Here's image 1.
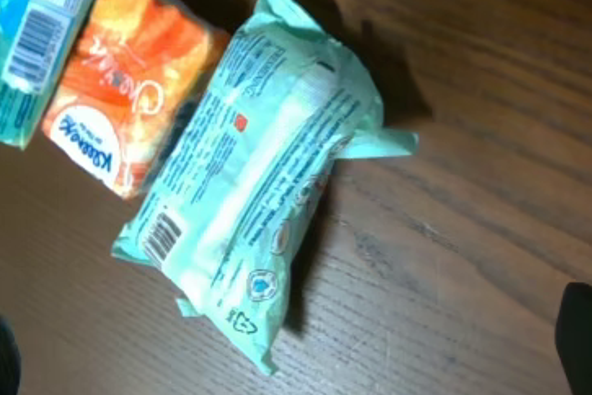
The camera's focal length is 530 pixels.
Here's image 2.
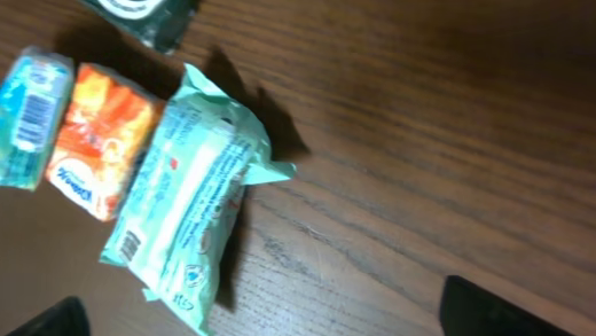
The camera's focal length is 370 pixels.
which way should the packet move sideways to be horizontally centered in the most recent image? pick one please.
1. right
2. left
1
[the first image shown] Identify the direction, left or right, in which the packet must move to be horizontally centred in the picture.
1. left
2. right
2
